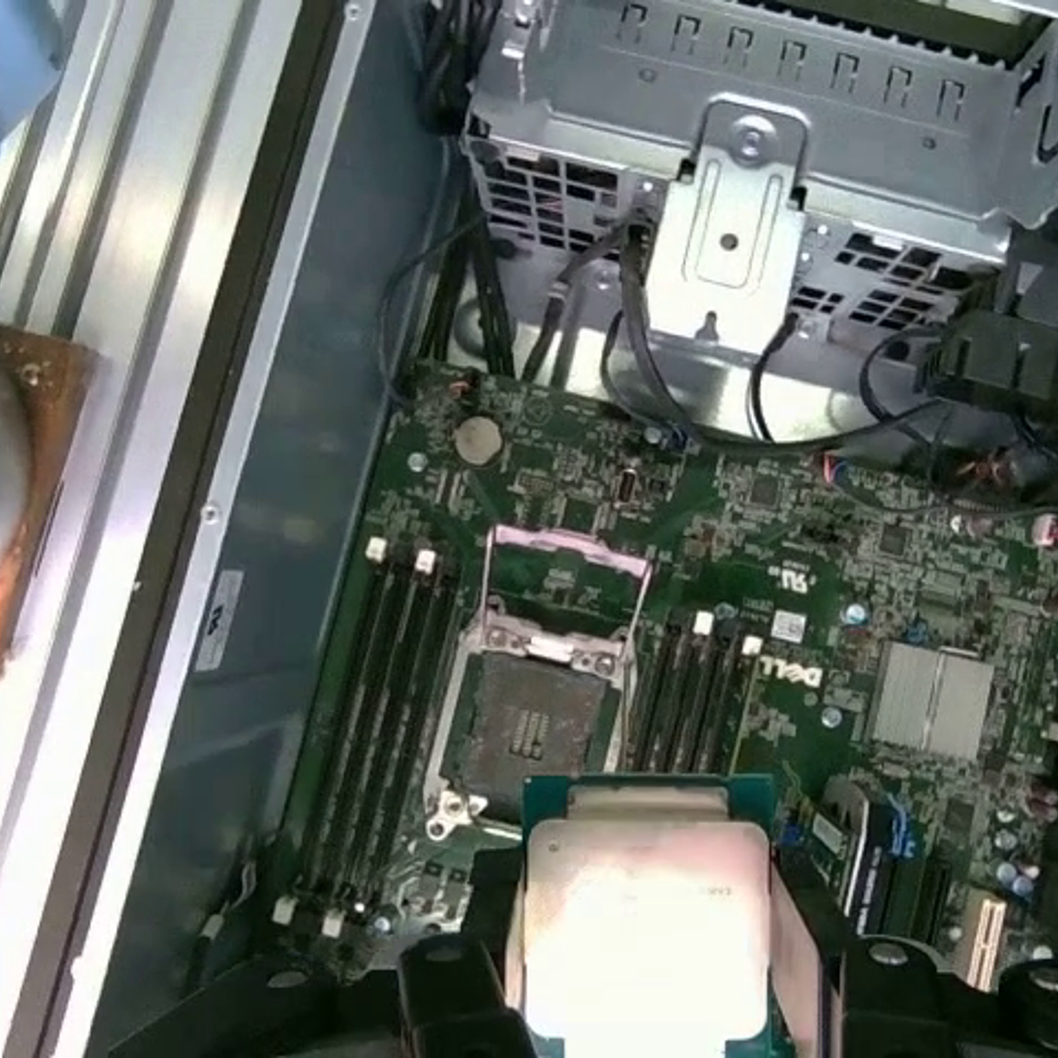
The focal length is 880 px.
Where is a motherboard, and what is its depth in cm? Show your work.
Location: (585, 594)
Endpoints: (327, 652), (1049, 828)
Size in the image = √((1049 − 327)² + (828 − 652)²) = 743 px
Physical size ≈ 30.9 cm
Distance = focal length × physical size / size in the image = 880 × 30.9 / 743 = 36.6 cm
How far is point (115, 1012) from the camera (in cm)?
23.7
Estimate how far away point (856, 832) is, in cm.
29.9
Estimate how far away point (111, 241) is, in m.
0.400
